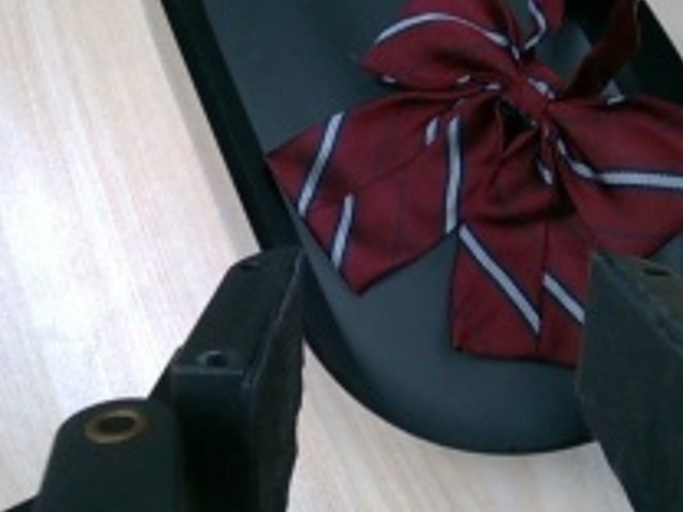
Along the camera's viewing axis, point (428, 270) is 10.1 in out.
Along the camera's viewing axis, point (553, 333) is 9.4 in out.
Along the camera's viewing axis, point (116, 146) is 11.2 in out.
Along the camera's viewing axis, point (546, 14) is 9.4 in out.
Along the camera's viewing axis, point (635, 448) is 3.3 in out.
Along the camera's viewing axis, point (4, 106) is 11.6 in out.
